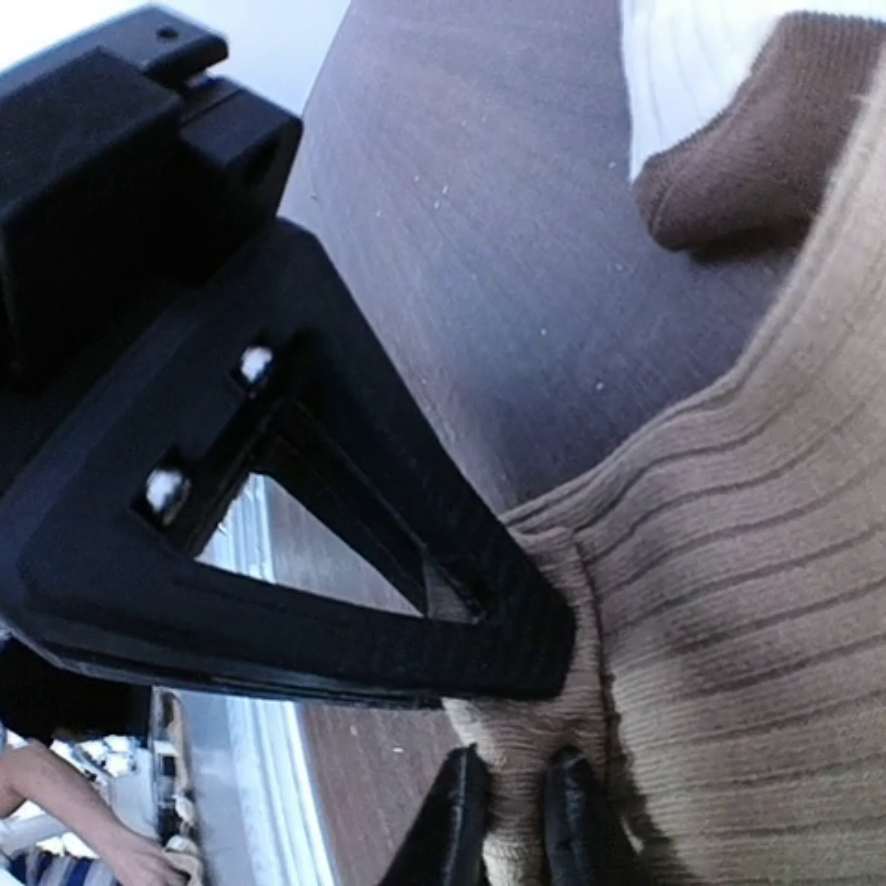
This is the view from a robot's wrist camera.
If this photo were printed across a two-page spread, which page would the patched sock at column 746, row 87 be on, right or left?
Right.
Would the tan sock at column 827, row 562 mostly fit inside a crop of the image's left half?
No.
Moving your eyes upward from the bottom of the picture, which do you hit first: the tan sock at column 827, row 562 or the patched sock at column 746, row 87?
The tan sock.
